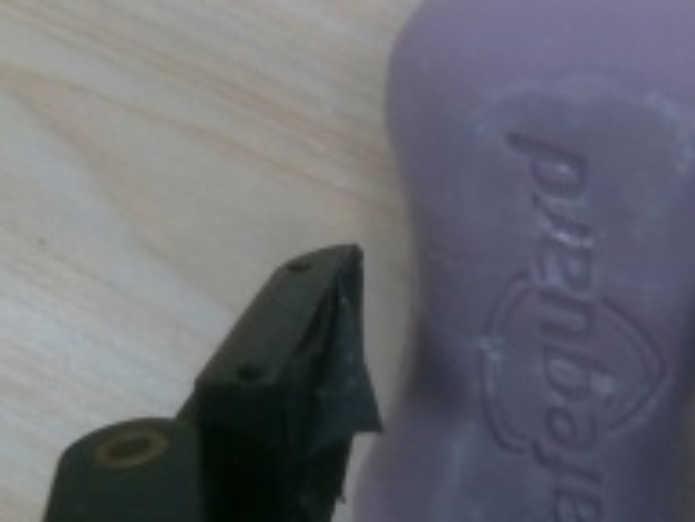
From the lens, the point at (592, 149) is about 7.6 cm away.
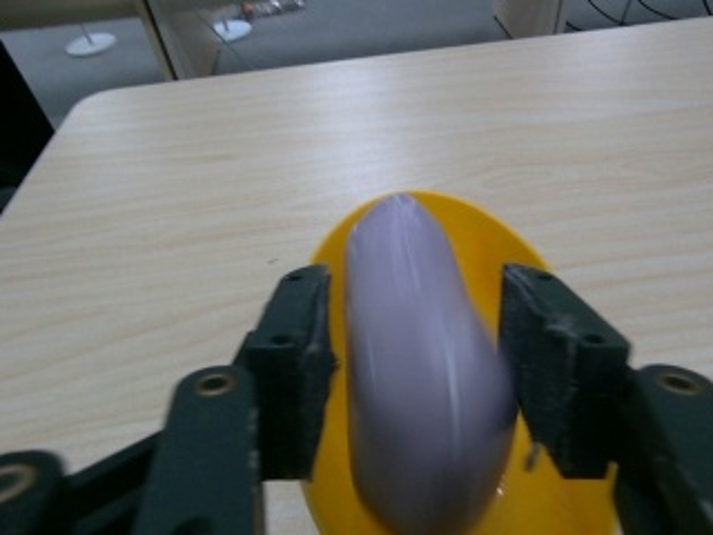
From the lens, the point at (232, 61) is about 211.9 cm away.
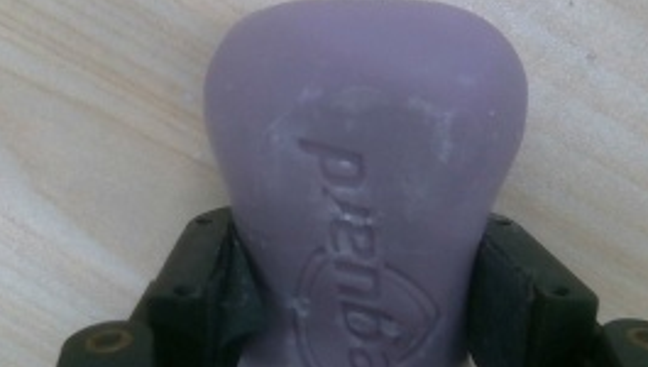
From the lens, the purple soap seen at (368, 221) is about 7.4 cm away.
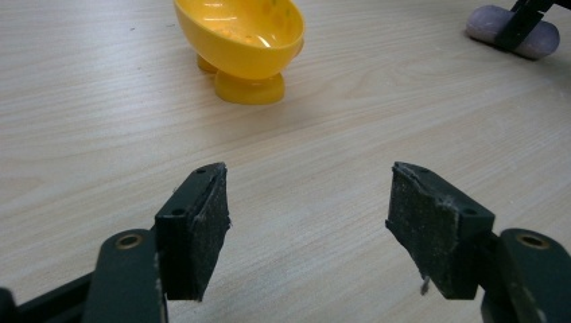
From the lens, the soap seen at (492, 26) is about 33.8 cm away.
